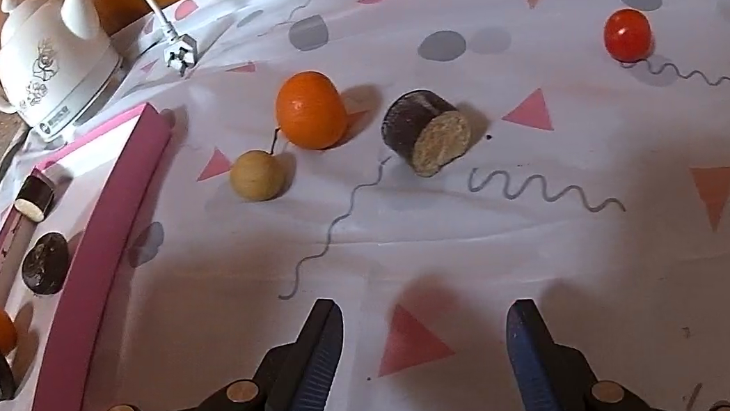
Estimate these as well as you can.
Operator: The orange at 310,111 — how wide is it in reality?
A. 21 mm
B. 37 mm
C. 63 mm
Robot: B
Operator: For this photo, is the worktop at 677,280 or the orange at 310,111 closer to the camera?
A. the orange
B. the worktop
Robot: B
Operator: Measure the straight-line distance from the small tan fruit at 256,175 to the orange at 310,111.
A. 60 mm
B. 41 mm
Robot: B
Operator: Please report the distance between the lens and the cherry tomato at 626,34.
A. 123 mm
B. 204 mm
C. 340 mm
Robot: B
